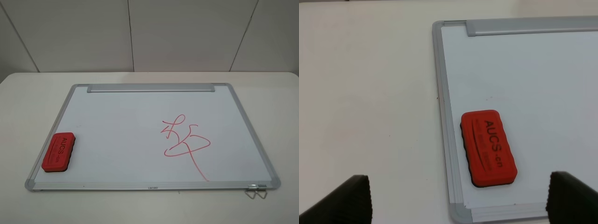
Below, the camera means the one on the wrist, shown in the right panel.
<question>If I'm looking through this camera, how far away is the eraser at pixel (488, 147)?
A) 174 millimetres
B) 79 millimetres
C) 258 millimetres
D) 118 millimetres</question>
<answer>C)</answer>
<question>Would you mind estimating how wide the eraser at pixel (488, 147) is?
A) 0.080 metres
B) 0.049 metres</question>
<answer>B)</answer>
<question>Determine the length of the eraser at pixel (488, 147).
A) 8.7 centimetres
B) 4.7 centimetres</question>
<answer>A)</answer>
